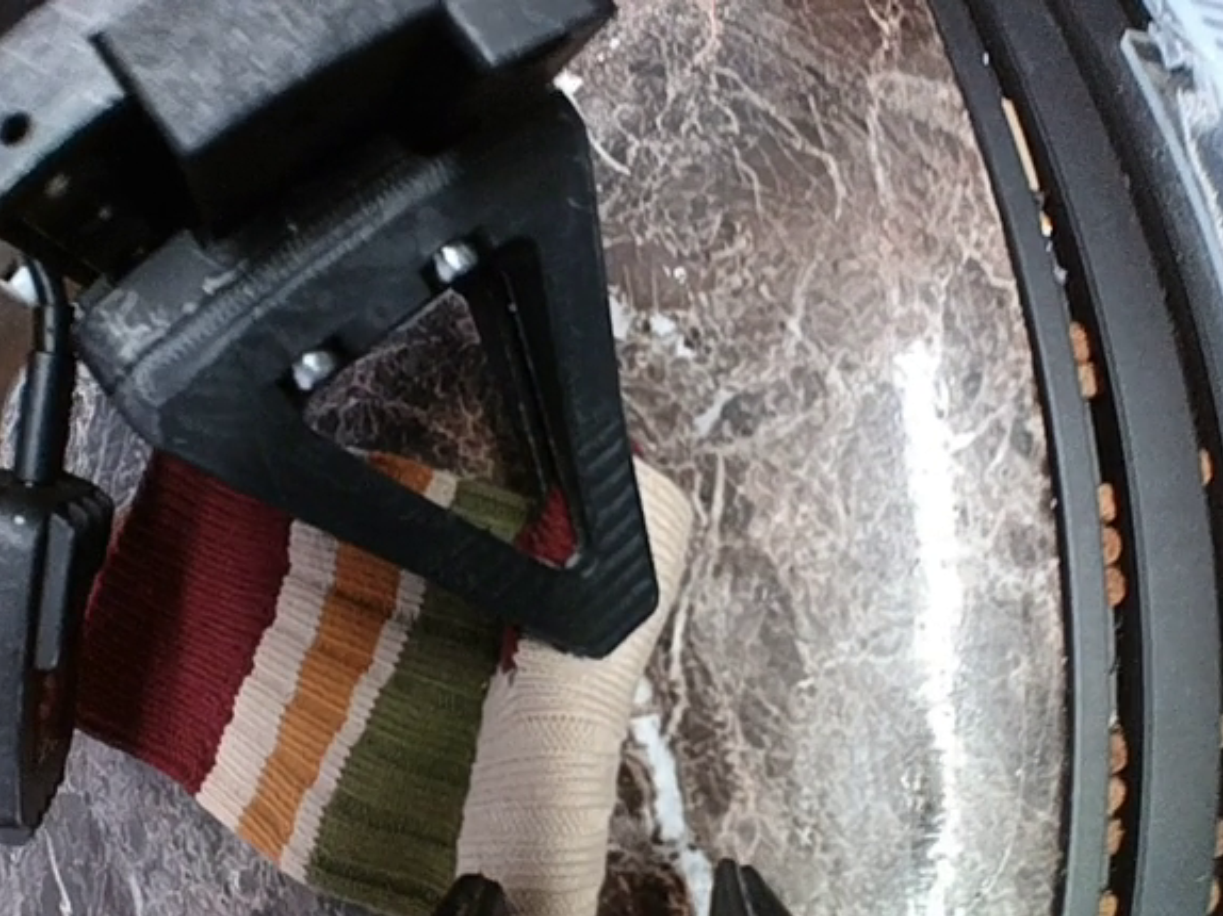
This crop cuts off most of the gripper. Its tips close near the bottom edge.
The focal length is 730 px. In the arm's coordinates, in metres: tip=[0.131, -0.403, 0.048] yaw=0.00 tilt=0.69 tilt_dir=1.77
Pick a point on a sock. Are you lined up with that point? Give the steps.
Sock: pixel (341, 712)
Spot straight below the gripper: (638, 844)
Offset right in the picture ≈ -0.055 m
Offset up in the picture ≈ 0.025 m
Picture right, in the arm's axes = (cos(yaw), sin(yaw)) = (cos(0.00), sin(0.00)) = (1.000, 0.000)
Picture up, in the arm's axes = (-sin(yaw), cos(yaw)) = (0.000, 1.000)
Move = offset right × picture right + offset up × picture up = -0.055 × (1.000, 0.000) + 0.025 × (0.000, 1.000) = (-0.055, 0.025) m
Target = tip + move = (0.131, -0.403) + (-0.055, 0.025) = (0.076, -0.378) m
Length of the move = √((-0.055)² + 0.025²) = 0.060 m
Lined up (within 0.02 m)? 0.060 ≥ 0.02, so no
